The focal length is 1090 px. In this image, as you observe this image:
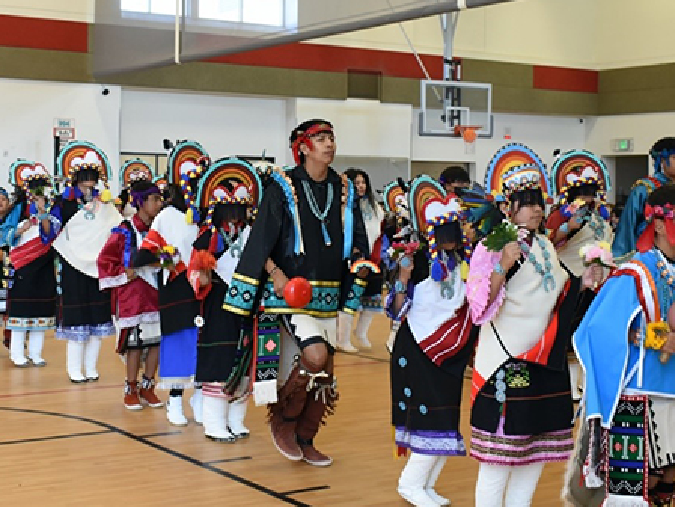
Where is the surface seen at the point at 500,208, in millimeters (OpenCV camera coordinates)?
(709, -194, 4799)

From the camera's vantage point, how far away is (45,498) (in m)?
5.04

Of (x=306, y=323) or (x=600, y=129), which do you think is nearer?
(x=306, y=323)

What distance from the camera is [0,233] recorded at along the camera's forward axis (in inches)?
350

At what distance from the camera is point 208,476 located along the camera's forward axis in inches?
217

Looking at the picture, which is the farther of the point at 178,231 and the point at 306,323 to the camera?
the point at 178,231

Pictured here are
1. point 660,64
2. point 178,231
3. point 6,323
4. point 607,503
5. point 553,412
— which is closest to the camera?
point 607,503

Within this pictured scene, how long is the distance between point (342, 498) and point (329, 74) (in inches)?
685

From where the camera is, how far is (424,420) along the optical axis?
15.9 feet

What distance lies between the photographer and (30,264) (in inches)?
335

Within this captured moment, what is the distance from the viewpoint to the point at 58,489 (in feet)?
17.1

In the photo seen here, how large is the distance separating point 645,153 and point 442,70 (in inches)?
191

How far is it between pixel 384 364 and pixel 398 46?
1415 centimetres

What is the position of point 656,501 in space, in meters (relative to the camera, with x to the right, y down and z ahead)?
(1.07, 0.83, 3.78)

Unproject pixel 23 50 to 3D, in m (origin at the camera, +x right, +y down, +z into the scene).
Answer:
(-5.56, -3.59, 18.98)

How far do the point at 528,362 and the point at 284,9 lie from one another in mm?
8679

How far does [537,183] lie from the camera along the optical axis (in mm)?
4559

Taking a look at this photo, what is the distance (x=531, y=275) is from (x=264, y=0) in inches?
342

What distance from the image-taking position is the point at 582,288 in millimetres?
4230

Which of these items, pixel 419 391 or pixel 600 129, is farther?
pixel 600 129

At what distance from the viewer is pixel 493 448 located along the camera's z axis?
4.36 metres

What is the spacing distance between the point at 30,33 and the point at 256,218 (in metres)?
14.9

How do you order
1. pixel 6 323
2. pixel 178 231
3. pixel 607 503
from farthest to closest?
pixel 6 323 → pixel 178 231 → pixel 607 503
